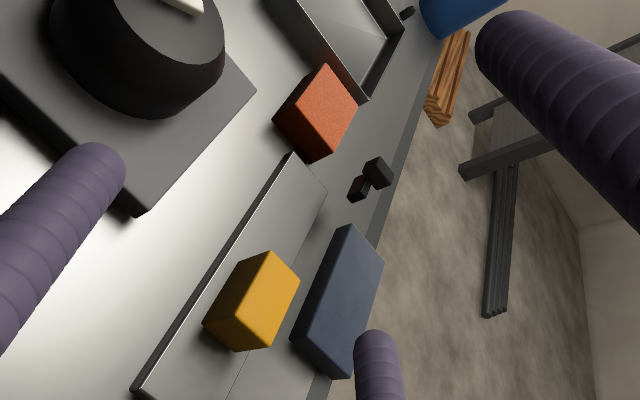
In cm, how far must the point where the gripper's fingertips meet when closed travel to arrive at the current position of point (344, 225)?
29.9

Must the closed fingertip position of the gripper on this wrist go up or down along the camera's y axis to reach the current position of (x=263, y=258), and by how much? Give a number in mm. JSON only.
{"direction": "down", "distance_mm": 40}

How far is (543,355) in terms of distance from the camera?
3096 mm

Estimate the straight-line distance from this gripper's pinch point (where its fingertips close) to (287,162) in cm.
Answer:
26.8

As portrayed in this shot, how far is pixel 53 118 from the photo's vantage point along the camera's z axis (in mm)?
250

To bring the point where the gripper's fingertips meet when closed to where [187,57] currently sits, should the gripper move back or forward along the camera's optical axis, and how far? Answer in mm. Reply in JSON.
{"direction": "forward", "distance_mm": 124}

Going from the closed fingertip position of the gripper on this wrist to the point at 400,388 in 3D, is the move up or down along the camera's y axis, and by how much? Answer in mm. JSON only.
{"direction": "down", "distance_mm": 63}

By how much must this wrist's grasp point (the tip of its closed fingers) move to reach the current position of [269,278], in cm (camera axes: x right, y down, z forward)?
(-3.4, 5.2, 15.5)

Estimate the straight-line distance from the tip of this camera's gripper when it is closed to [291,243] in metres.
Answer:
0.240

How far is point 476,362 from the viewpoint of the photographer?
2359 millimetres

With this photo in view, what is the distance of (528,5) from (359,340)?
171.40 inches

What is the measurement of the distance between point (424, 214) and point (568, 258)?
2.742 metres

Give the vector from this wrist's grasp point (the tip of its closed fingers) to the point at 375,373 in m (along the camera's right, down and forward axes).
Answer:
(0.018, 0.059, 0.010)

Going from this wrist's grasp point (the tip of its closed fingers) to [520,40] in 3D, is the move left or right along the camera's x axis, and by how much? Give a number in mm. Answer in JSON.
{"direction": "right", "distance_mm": 39}

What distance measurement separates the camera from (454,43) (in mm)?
3392

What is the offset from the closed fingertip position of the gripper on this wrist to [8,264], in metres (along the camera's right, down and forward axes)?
(-0.060, 0.012, -0.056)

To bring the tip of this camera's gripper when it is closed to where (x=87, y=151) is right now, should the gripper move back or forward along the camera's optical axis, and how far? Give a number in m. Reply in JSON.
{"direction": "back", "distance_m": 0.022}

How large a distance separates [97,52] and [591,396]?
4383mm

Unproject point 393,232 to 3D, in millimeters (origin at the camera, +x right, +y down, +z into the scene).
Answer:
(354, 157, 2155)

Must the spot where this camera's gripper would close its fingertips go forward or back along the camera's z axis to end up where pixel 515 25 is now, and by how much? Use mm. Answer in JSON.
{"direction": "back", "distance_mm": 46}
